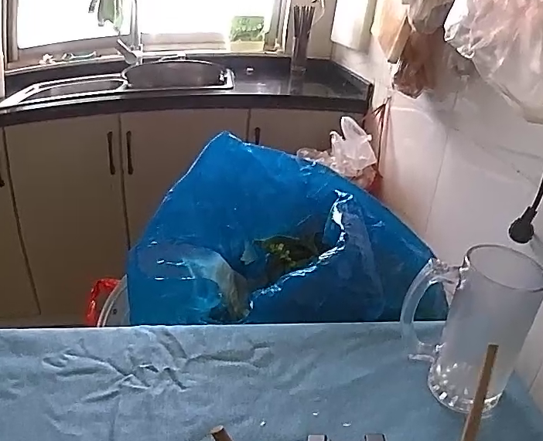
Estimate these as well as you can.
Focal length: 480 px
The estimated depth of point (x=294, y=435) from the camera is 15.0 inches.
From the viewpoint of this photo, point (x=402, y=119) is 43.6 inches away.
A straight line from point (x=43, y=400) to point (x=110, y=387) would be 2.8 inches long.
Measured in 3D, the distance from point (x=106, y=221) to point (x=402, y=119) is 35.9 inches.
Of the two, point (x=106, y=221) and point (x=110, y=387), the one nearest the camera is point (x=110, y=387).
